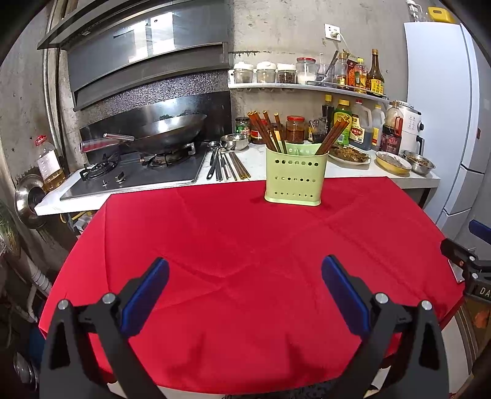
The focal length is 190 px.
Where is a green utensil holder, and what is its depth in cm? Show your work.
Pixel: (295, 173)
Edge pixels: (266, 173), (324, 175)
Apparent size = sqrt((324 - 266)^2 + (175 - 173)^2) = 58 px
Physical size: about 13.2 cm
Depth = focal length * physical size / apparent size = 190 * 13.2 / 58 = 43.2 cm
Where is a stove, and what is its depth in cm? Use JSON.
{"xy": [179, 172], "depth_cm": 61.9}
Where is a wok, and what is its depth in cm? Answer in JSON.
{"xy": [166, 135], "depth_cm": 54.2}
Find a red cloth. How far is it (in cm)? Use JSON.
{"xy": [246, 315], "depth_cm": 23.9}
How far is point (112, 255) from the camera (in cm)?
32.6
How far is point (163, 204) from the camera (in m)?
0.474
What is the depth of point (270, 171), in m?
0.417
